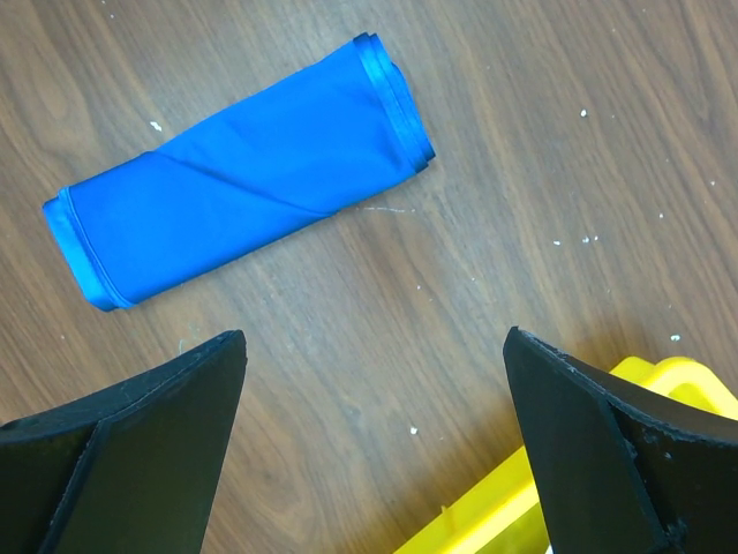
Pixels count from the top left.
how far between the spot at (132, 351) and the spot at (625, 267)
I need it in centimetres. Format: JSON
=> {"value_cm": 35.4}
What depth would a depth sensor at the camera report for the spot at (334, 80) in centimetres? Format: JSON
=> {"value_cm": 26.3}
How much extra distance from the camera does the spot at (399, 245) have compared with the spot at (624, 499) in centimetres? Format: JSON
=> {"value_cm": 23.2}
